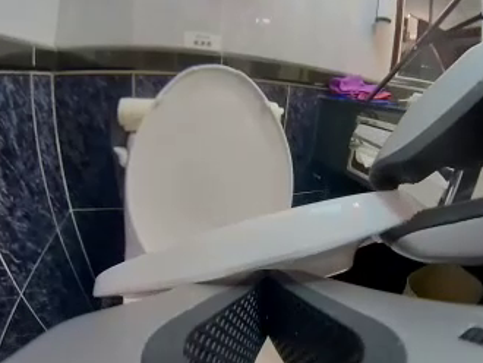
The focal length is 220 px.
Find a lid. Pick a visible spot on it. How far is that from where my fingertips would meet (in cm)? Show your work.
Where the fingertips would meet: at (281, 260), depth: about 11.0 cm
Lid: at (210, 154), depth: about 44.9 cm
Ahead = object depth - fingertip depth = 44.9 - 11.0 = 33.9 cm
Right of the fingertips: about -12.5 cm
Down from the fingertips: about -6.3 cm
Straight-line distance = sqrt(ahead^2 + right^2 + down^2) = sqrt(33.9^2 + (-12.5)^2 + (-6.3)^2) = 36.7 cm
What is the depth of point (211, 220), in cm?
45.8
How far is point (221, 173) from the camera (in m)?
0.461
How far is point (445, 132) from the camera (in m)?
0.078
